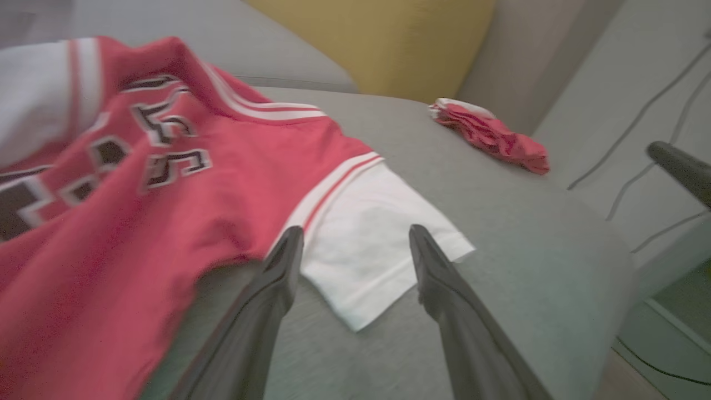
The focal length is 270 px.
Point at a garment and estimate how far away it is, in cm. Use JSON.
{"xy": [509, 146], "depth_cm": 37.7}
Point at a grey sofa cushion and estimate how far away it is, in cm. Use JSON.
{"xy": [228, 32], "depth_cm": 54.4}
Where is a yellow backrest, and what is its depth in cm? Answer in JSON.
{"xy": [403, 43], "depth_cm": 62.5}
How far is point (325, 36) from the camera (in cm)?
79.9
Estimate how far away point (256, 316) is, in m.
0.07
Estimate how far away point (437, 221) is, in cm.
19.9
